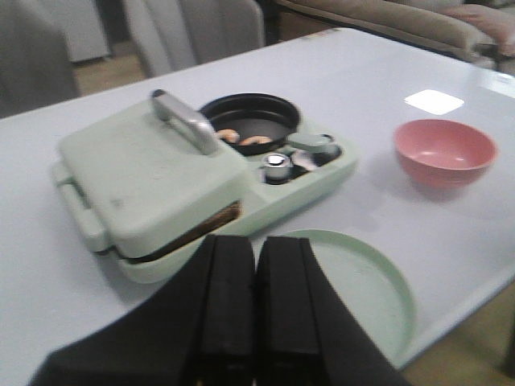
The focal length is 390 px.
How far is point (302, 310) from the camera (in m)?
0.08
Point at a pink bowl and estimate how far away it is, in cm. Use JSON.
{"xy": [442, 153], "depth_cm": 60.5}
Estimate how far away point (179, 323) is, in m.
0.07
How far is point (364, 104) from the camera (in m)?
0.79
